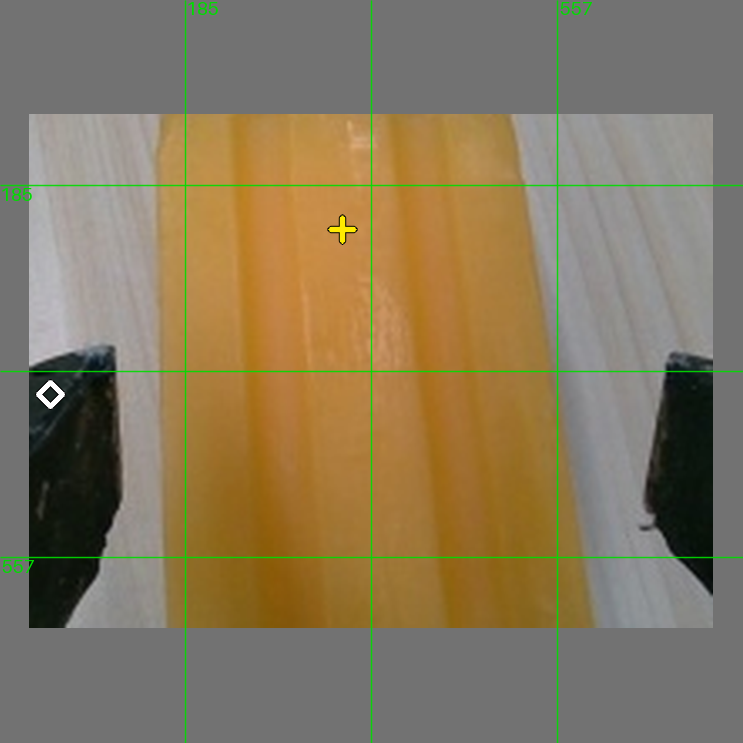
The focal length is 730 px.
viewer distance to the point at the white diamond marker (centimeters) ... 7.8
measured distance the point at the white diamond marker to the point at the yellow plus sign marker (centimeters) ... 7.1
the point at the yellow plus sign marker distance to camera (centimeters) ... 13.5
